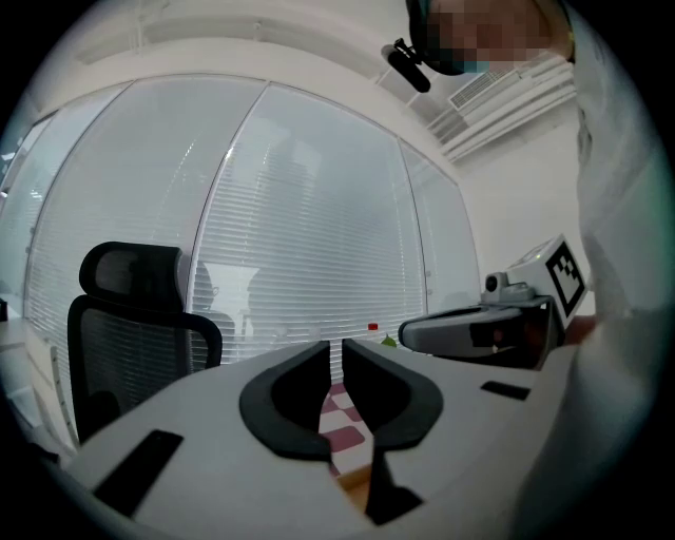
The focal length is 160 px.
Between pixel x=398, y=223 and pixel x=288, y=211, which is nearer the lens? pixel x=288, y=211
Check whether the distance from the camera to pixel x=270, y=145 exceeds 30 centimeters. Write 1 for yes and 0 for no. 1
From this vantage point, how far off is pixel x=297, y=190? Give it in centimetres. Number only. 58.9
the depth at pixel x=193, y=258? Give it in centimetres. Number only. 39.2
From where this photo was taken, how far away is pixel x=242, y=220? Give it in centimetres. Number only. 48.2
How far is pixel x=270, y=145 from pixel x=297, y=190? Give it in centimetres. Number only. 26.1
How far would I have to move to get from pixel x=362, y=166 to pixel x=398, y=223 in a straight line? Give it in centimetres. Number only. 36.6
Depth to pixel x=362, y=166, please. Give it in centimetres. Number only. 76.8
